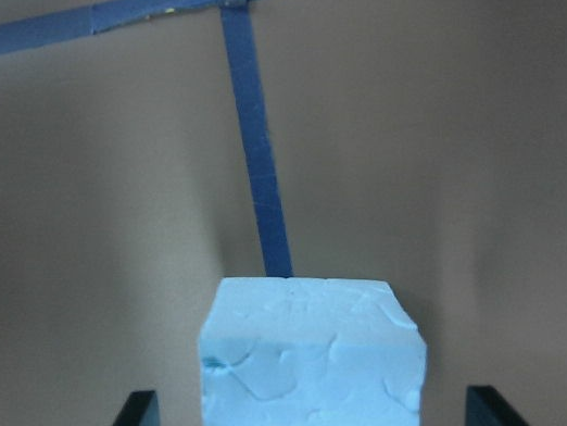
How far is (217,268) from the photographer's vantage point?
18.8 centimetres

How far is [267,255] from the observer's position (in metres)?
0.186

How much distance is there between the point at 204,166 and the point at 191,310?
0.055 meters

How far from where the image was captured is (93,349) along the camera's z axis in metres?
0.195

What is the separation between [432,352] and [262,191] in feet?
0.288

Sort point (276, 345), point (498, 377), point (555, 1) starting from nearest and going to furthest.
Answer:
point (276, 345)
point (555, 1)
point (498, 377)

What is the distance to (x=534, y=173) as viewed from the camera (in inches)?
7.03

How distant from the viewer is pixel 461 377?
0.628 ft

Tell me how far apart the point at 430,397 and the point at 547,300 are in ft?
0.184

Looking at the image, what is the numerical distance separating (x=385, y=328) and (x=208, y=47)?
0.110 m

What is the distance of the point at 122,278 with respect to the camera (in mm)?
190

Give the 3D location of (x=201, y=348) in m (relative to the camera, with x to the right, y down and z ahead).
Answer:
(-0.021, 0.035, 0.131)

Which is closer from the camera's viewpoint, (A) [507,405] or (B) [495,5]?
(A) [507,405]

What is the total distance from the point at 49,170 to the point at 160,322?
2.75 inches

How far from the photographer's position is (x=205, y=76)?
0.580ft

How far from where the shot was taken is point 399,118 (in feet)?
0.581

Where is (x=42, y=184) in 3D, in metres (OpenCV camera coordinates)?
(-0.089, -0.011, 0.185)

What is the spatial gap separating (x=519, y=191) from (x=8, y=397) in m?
0.211

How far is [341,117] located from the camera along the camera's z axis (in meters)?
0.178

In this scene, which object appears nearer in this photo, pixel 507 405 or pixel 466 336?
pixel 507 405

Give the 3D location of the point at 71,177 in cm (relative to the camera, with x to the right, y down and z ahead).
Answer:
(-7.8, -1.3, 18.4)

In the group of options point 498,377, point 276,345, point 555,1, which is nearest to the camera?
point 276,345

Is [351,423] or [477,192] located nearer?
[351,423]
